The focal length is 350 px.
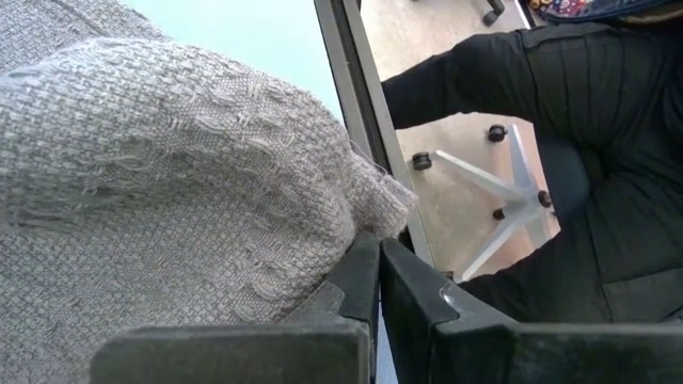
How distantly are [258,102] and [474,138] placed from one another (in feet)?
4.09

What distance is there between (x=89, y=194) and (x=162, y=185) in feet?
0.06

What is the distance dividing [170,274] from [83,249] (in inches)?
0.98

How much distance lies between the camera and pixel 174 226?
0.339ft

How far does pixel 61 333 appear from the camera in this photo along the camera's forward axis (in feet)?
0.32

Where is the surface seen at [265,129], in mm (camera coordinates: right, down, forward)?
(-22, -18, 95)

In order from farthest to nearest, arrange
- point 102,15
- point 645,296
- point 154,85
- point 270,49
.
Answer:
point 645,296
point 270,49
point 102,15
point 154,85

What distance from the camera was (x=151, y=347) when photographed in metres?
0.04

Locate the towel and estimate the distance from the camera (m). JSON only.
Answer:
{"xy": [160, 160], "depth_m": 0.091}

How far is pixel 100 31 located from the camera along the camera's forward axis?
120 millimetres

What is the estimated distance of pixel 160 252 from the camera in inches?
4.07

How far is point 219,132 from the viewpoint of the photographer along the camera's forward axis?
90 mm

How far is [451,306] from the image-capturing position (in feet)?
0.21

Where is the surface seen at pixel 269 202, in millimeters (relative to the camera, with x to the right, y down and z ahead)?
(-22, 2, 103)

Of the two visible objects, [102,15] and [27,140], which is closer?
[27,140]

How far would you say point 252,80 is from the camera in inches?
3.78

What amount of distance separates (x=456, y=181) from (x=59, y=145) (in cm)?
116.0

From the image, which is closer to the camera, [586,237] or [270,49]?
[270,49]
